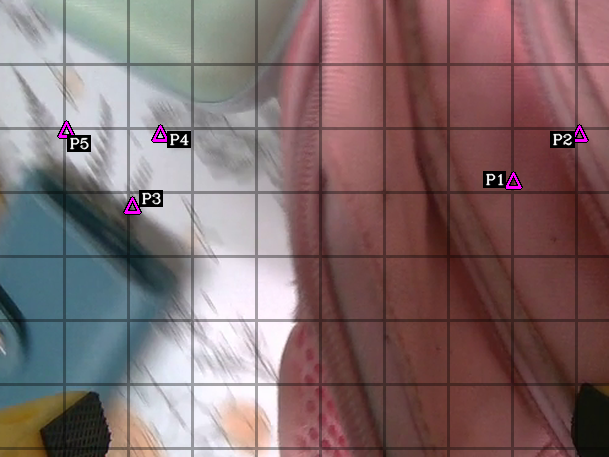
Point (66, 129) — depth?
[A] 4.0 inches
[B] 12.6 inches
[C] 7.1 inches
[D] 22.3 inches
[C]
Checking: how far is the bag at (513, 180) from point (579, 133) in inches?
0.6 inches
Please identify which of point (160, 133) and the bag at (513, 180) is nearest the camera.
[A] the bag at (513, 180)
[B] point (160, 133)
[A]
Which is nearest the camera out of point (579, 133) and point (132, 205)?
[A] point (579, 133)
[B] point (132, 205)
[A]
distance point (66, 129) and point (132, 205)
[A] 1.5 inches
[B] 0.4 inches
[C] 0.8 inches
[A]
